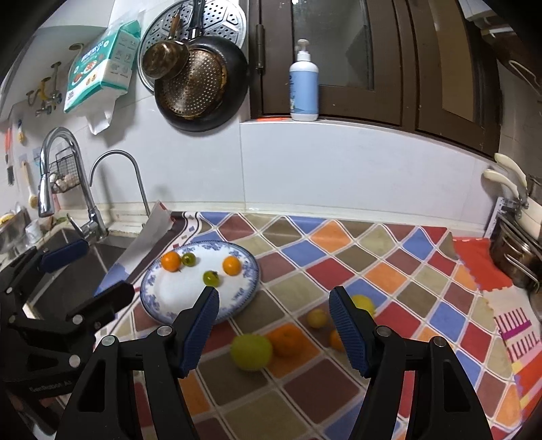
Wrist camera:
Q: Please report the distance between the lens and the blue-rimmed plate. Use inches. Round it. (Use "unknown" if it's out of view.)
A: 13 inches.
